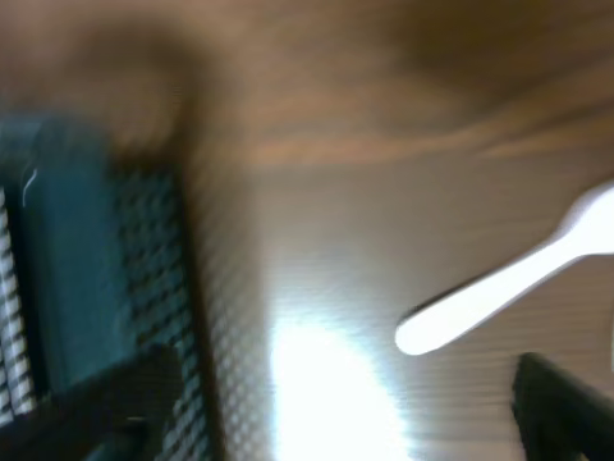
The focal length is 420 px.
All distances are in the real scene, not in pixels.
The distance of the spot at (x=51, y=218) from the spot at (x=404, y=88) is about 8.7 inches.
From the viewpoint, the spot at (x=151, y=161) is farther than the spot at (x=404, y=88) by approximately 1.3 inches.
Relative to the camera, the spot at (x=51, y=218) sits at a depth of 10.4 inches.
The depth at the spot at (x=282, y=409) is 10.0 inches.
The picture puts the spot at (x=256, y=305) at a depth of 9.8 inches.
